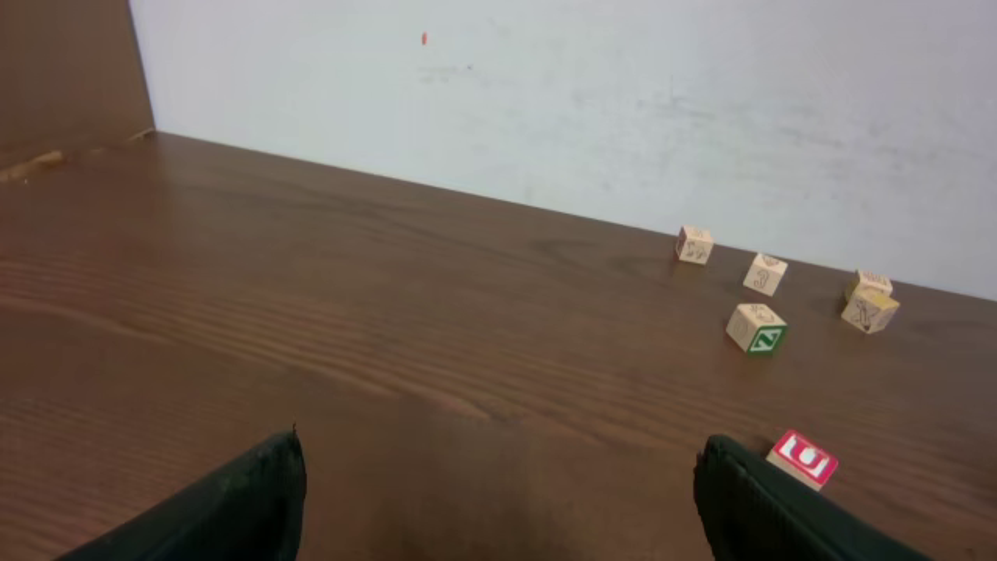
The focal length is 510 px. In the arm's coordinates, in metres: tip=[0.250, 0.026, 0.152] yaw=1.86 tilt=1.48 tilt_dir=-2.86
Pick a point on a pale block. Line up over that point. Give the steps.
Pale block: at (798, 457)
Going straight down, the gripper lands: below the picture
Error right in the picture ≈ 0.195 m
Error up in the picture ≈ 0.133 m
Picture right, in the arm's axes = (cos(yaw), sin(yaw)) = (cos(1.86), sin(1.86)) = (-0.285, 0.958)
Picture up, in the arm's axes = (-sin(yaw), cos(yaw)) = (-0.958, -0.285)
Move = error right * picture right + error up * picture up = 0.195 * (-0.285, 0.958) + 0.133 * (-0.958, -0.285) = (-0.183, 0.149) m
Goal = tip + move = (0.250, 0.026) + (-0.183, 0.149) = (0.067, 0.175) m
Distance to move = sqrt((-0.183)^2 + 0.149^2) = 0.236 m
Lined up before the move (within 0.02 m)? 0.236 >= 0.02, so no
